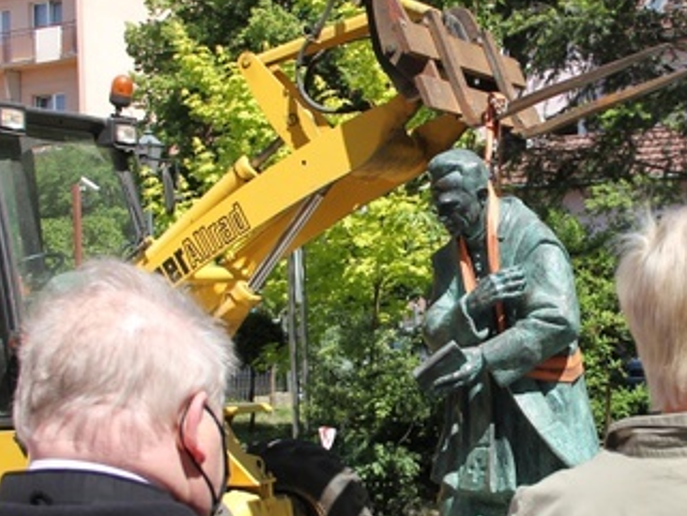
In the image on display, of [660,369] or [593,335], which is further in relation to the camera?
[593,335]

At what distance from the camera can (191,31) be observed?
23.9 metres

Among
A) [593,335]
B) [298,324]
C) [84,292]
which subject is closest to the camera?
[84,292]

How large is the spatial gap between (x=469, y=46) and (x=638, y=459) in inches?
181

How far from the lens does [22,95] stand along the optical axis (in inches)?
1886

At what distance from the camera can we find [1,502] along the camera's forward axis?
1592 millimetres

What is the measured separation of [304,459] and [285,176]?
1906 millimetres

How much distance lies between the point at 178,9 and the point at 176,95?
2.46 metres

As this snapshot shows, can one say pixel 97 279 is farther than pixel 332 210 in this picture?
No

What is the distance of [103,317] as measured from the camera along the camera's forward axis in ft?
5.77

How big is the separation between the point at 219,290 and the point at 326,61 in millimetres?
7715

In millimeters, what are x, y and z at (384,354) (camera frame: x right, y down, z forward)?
(361, 851, 12229)

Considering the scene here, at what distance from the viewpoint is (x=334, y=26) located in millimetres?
7083

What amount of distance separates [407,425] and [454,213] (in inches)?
263

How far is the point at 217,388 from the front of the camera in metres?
1.80

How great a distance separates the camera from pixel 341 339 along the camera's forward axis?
41.4 ft

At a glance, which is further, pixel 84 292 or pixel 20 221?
pixel 20 221

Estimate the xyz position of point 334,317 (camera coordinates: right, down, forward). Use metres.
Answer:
(-0.07, 0.56, 12.88)

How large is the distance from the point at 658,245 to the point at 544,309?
3.42 metres

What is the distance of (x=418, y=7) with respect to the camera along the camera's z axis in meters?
6.71

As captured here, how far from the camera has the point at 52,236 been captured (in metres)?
7.24

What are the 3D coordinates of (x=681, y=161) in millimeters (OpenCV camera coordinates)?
(3490, -1003, 14099)

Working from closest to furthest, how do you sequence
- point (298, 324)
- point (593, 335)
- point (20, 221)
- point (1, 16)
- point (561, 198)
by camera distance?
point (20, 221) < point (298, 324) < point (593, 335) < point (561, 198) < point (1, 16)
